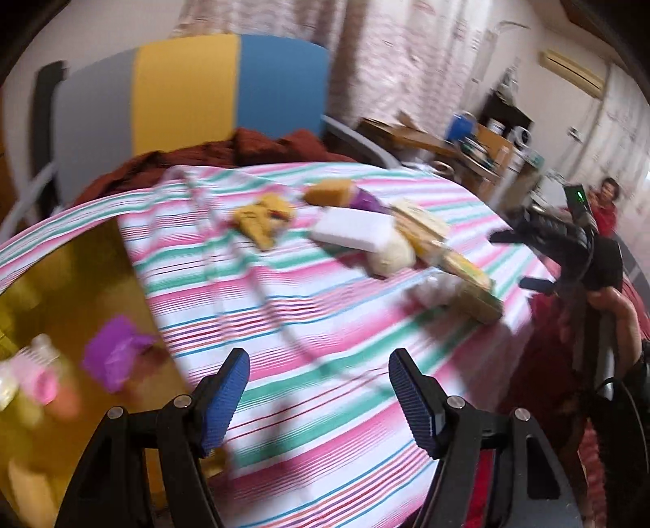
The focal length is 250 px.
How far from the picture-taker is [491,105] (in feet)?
4.628

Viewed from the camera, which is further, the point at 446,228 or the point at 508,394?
the point at 446,228

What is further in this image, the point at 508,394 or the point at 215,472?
the point at 508,394

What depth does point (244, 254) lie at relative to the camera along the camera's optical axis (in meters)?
0.258

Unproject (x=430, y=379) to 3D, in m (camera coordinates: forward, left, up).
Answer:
(0.086, -0.043, -0.037)

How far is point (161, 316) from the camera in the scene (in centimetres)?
20.1

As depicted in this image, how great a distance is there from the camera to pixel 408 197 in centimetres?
48.2

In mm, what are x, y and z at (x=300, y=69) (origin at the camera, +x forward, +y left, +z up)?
(697, 72, 825)

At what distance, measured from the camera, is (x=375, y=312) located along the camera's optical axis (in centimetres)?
26.4

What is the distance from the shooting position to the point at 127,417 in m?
0.060

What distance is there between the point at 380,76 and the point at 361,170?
2.447 ft

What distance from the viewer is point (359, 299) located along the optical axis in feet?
0.891

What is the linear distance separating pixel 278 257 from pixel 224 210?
0.104 meters

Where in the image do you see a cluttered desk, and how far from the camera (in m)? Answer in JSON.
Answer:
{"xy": [467, 142], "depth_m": 1.328}

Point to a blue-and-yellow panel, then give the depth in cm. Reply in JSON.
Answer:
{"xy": [228, 85], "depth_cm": 62.6}

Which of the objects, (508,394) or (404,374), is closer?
(404,374)

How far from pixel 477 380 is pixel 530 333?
0.183 m

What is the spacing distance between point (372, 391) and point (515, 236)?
209 millimetres

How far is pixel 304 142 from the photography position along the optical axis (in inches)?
18.98
